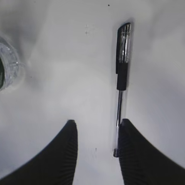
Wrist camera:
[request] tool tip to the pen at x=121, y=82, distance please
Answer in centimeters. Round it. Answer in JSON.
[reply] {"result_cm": 9}
